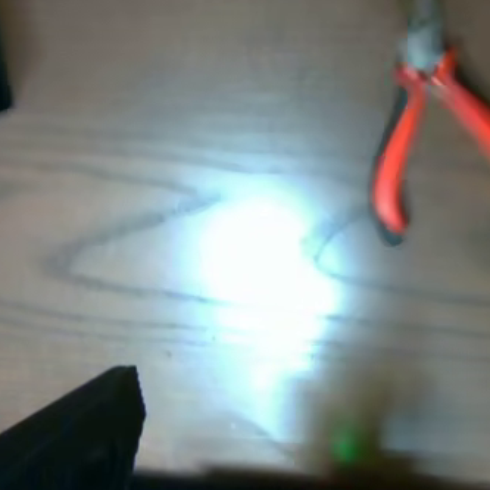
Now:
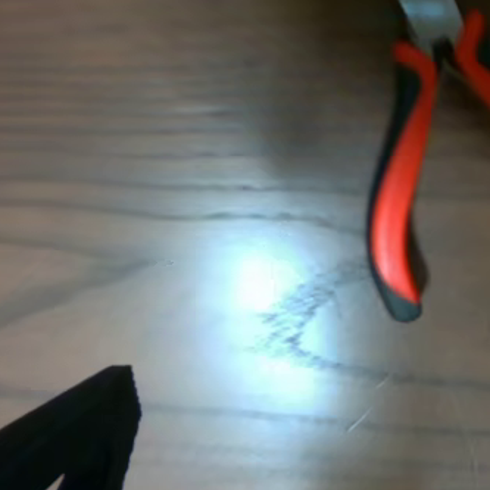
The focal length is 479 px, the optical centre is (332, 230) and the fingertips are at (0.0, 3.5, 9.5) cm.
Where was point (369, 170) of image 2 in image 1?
[374, 146]
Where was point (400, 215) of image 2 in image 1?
[394, 177]
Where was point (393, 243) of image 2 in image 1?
[389, 194]
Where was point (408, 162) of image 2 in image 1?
[400, 143]
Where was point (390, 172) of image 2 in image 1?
[388, 149]
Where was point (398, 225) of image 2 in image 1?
[392, 183]
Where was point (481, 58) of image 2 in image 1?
[455, 77]
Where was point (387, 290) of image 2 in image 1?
[383, 225]
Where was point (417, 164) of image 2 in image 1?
[406, 144]
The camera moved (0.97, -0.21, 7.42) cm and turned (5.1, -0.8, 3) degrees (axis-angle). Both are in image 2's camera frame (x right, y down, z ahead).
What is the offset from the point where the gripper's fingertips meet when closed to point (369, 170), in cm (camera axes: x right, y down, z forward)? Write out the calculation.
Match in image 1: (374, 146)
Lens distortion: small, but the point shifts too little to triangulate reliably
Depth ≈ 14.3 cm
Right of the camera = (x - centre x) · depth / focal length = (369 - 332) · 14.3 / 479 = 1.1 cm
Down from the camera = (y - centre y) · depth / focal length = (170 - 230) · 14.3 / 479 = -1.8 cm
From the fingertips = (right, down, depth) - fingertips = (1.1, -1.8, 14.3) - (0.0, 3.5, 9.5) = (1.1, -5.3, 4.8) cm
Would closing now pinch that exact spot? no
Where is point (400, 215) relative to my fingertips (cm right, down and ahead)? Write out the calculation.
Match in image 1: (394, 177)
Lens distortion: small
With the camera's turn undone = (394, 177) rotated by (-5.1, 0.8, -3) degrees = (399, 216)
Shift in x = 399 - 400 = -1 px, too small to triangulate
Depth ≈ 13.5 cm
Right of the camera = (x - centre x) · depth / focal length = (400 - 332) · 13.5 / 479 = 1.9 cm
Down from the camera = (y - centre y) · depth / focal length = (215 - 230) · 13.5 / 479 = -0.4 cm
From the fingertips = (right, down, depth) - fingertips = (1.9, -0.4, 13.5) - (0.0, 3.5, 9.5) = (1.9, -3.9, 4.0) cm
Would closing now pinch that exact spot? no
